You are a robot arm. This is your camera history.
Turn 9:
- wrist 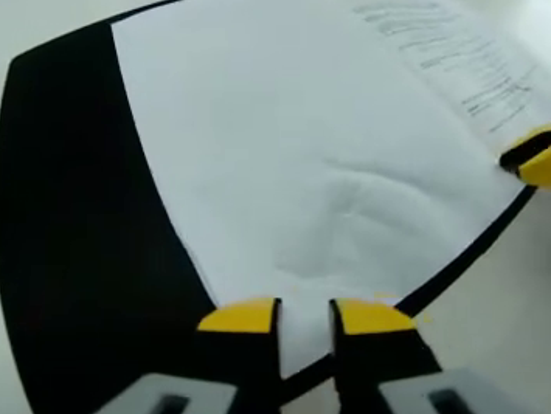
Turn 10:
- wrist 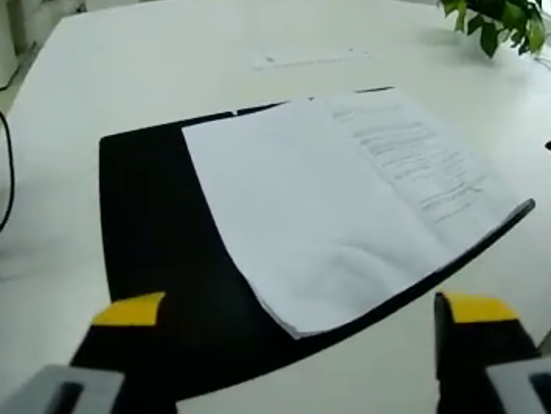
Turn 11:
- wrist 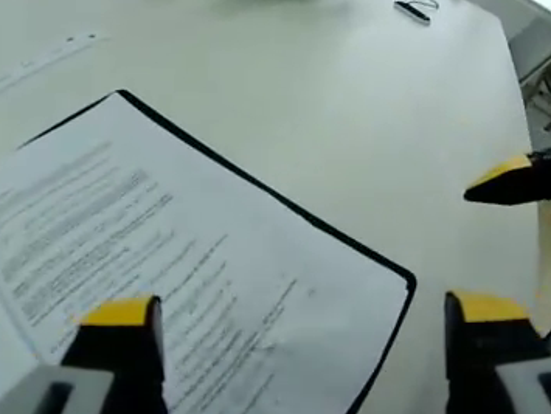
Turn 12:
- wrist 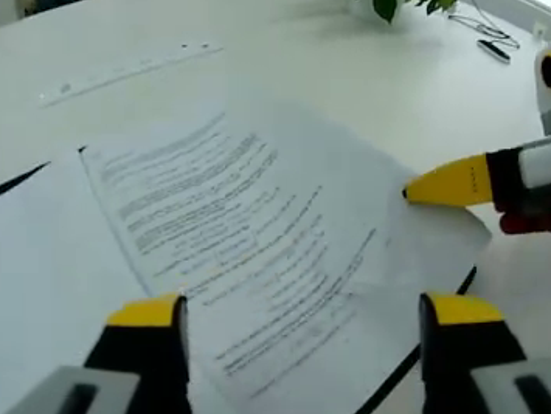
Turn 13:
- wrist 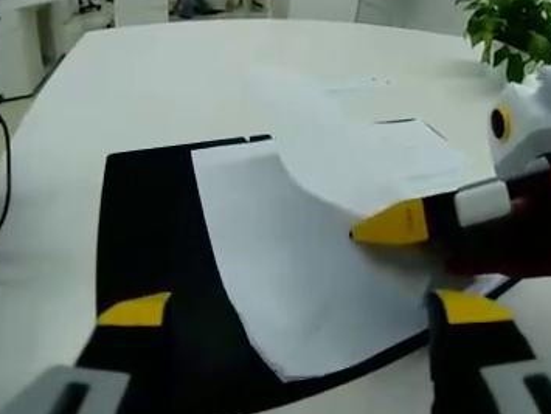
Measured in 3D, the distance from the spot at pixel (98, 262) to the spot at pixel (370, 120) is 434 millimeters.
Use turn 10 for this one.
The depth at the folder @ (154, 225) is 297 millimeters.
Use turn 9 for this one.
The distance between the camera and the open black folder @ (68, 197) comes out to 155 millimeters.
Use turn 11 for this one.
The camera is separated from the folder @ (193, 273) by 189 millimeters.
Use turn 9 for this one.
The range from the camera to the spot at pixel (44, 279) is 133 millimeters.
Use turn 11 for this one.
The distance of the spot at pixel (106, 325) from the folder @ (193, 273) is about 105 millimeters.
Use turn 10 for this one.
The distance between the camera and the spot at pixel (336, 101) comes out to 456 millimeters.
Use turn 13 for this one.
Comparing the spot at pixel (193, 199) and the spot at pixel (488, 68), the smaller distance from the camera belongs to the spot at pixel (193, 199).
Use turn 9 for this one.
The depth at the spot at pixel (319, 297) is 137 millimeters.
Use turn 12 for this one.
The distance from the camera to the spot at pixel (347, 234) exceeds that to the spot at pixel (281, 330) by 50 millimeters.
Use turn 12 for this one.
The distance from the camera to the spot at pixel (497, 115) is 411 millimeters.
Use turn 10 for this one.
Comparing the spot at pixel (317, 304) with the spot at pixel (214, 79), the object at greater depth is the spot at pixel (214, 79).
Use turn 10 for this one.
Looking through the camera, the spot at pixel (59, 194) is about 307 millimeters away.
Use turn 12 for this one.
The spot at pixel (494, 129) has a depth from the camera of 379 millimeters.
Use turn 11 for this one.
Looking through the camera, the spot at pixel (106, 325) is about 84 millimeters away.
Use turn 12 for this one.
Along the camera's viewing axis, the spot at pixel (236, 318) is 188 millimeters out.
